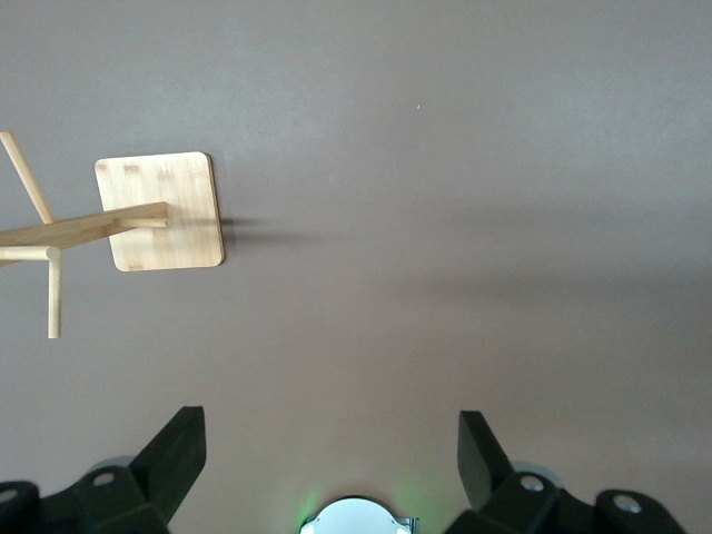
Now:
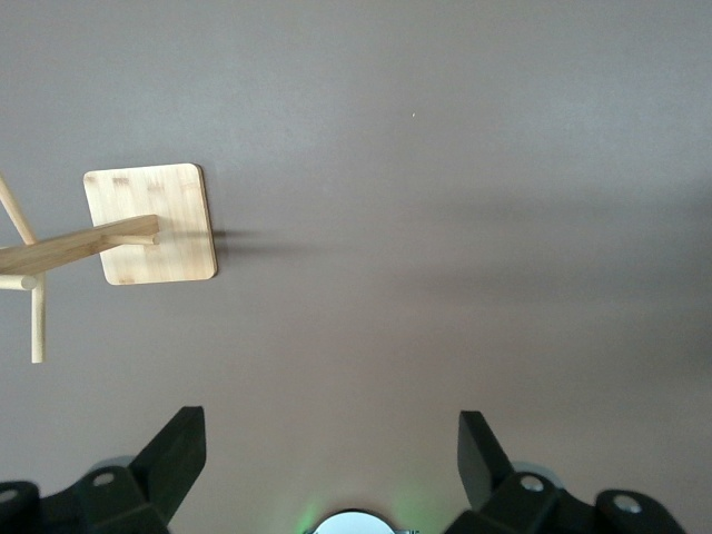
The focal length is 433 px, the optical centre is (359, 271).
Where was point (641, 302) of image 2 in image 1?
[639, 292]
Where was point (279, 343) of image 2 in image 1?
[284, 330]
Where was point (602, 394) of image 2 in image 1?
[600, 383]
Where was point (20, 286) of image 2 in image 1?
[45, 256]
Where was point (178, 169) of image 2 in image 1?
[188, 158]
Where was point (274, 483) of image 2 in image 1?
[277, 469]
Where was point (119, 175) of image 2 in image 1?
[130, 163]
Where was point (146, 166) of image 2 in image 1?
[156, 154]
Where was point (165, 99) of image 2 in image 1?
[176, 89]
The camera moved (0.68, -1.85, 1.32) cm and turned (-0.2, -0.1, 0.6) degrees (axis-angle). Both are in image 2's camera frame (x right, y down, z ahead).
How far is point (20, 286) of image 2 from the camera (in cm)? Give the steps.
In image 1: (45, 256)
Lens distortion: small
With the camera's turn undone = (45, 256) rotated by (0.2, 0.1, -0.6) degrees = (46, 258)
Parallax in y = 258 − 286 = -28 px
Pixels from centre = 258 − 271 = -13 px
Depth = (focal length × move down − pixels from centre × move ahead) / parallax = (433 × (-1.85) − (-13) × 1.32) / (-28) = (-801.05 − (-17.16)) / (-28) = -783.89 / (-28) = 28.0 cm
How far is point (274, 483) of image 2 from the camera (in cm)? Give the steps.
In image 1: (277, 469)
Lens distortion: small
With the camera's turn undone = (277, 469) rotated by (0.2, 0.1, -0.6) degrees = (280, 468)
Parallax in y = 468 − 483 = -15 px
Pixels from centre = 468 − 271 = 197 px
Depth = (focal length × move down − pixels from centre × move ahead) / parallax = (433 × (-1.85) − 197 × 1.32) / (-15) = (-801.05 − 260.04) / (-15) = -1061.09 / (-15) = 70.7 cm
